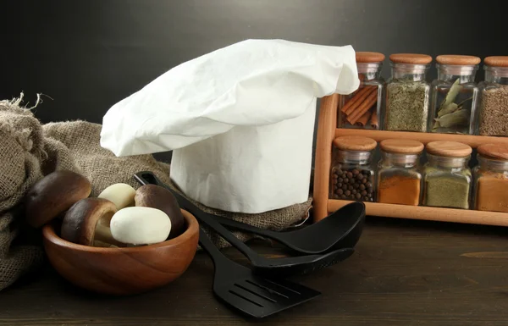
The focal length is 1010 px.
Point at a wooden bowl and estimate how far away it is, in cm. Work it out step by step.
Pixel: (122, 262)
Opposite edges: (51, 263), (193, 256)
Span in the image = sqrt((193 - 51)^2 + (263 - 256)^2) = 142 px
Real span: about 15.6 cm
Depth = focal length * real span / span in the image = 1010 * 15.6 / 142 = 111.0 cm
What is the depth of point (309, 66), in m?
1.244
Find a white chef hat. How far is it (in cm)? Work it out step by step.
Pixel: (235, 121)
Opposite edges: (103, 146), (357, 85)
Span in the image = sqrt((357 - 103)^2 + (146 - 85)^2) = 261 px
Real span: about 32.6 cm
Depth = focal length * real span / span in the image = 1010 * 32.6 / 261 = 126.2 cm
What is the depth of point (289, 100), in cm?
124.4
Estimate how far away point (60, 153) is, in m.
1.298
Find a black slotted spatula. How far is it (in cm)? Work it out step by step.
Pixel: (251, 286)
Opposite edges: (199, 243), (294, 306)
Span in the image = sqrt((294 - 199)^2 + (306 - 243)^2) = 114 px
Real span: about 12.9 cm
Depth = focal length * real span / span in the image = 1010 * 12.9 / 114 = 114.3 cm
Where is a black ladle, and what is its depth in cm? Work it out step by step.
Pixel: (306, 236)
Opposite edges: (135, 177), (359, 238)
Span in the image = sqrt((359 - 135)^2 + (238 - 177)^2) = 232 px
Real span: about 29.3 cm
Depth = focal length * real span / span in the image = 1010 * 29.3 / 232 = 127.6 cm
